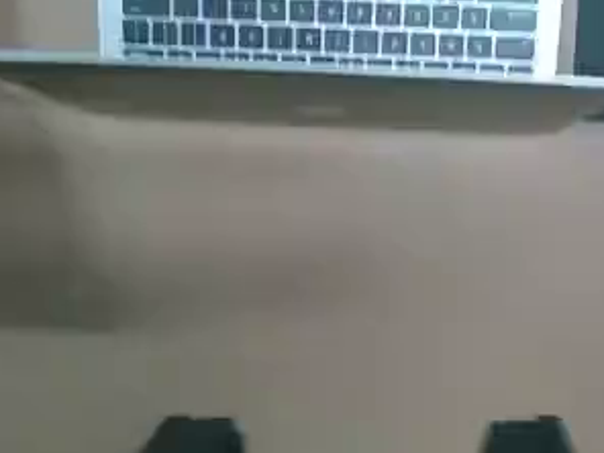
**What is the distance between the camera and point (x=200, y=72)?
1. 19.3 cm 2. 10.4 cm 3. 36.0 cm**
3

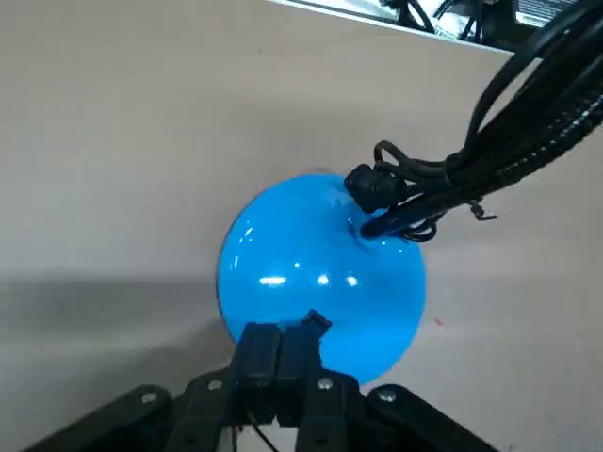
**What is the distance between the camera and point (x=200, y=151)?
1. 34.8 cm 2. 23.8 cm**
2

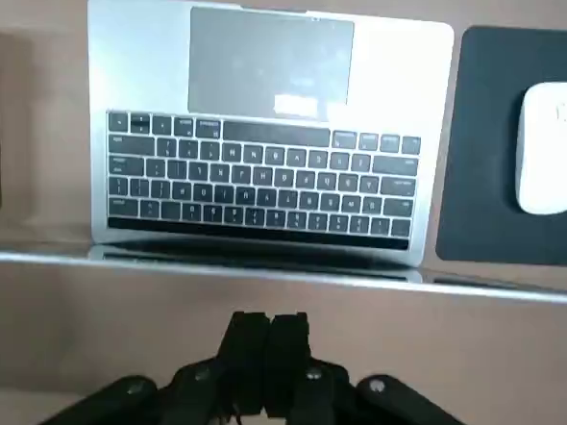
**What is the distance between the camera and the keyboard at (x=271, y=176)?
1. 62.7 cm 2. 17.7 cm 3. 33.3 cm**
3

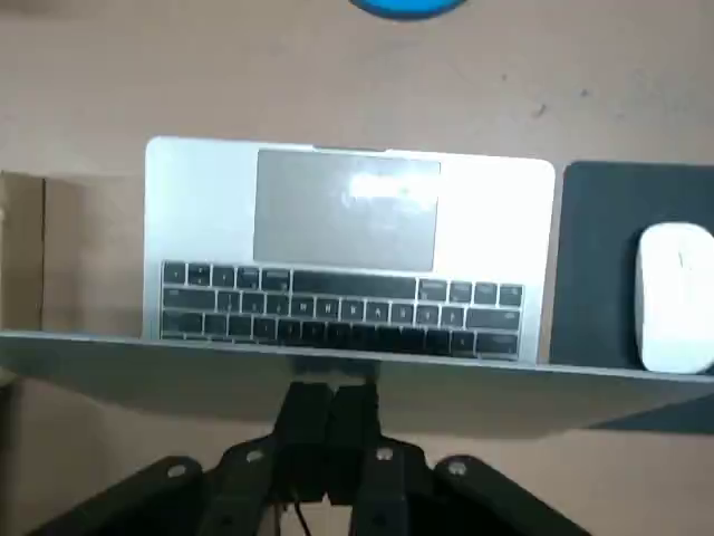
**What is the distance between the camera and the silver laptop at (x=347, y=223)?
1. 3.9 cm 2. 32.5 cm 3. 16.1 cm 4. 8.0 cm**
2

